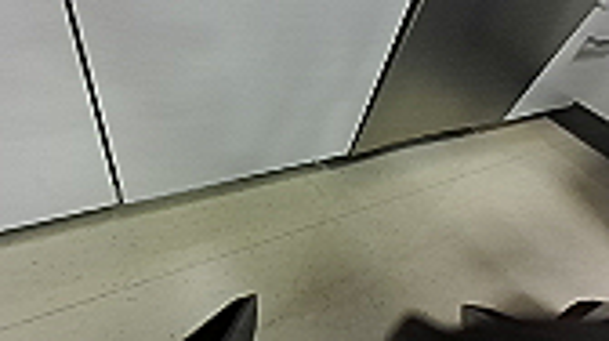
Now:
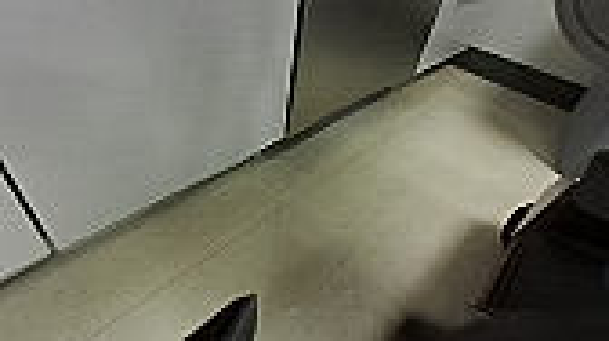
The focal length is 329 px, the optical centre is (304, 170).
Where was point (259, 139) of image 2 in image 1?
[324, 148]
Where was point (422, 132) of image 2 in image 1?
[494, 183]
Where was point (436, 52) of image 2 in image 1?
[535, 102]
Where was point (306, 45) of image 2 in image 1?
[396, 67]
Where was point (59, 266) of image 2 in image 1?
[121, 216]
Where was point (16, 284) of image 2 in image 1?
[82, 221]
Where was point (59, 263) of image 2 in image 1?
[122, 213]
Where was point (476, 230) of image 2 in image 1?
[523, 306]
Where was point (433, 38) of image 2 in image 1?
[536, 85]
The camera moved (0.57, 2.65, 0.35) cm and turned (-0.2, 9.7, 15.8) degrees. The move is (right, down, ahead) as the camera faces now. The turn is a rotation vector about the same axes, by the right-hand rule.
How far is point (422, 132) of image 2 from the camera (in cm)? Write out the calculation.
Match in image 1: (494, 183)
Lens distortion: small
Without the rotation = (494, 183) rotated by (0.2, -9.7, -15.8) degrees = (423, 140)
Parallax in y = 140 − 132 = 8 px, too small to triangulate
Estimated depth ≈ 108.5 cm
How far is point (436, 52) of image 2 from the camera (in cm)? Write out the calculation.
Match in image 1: (535, 102)
Lens distortion: small
Without the rotation = (535, 102) rotated by (0.2, -9.7, -15.8) degrees = (437, 59)
Parallax in y = 59 − 52 = 7 px, too small to triangulate
Estimated depth ≈ 122.7 cm
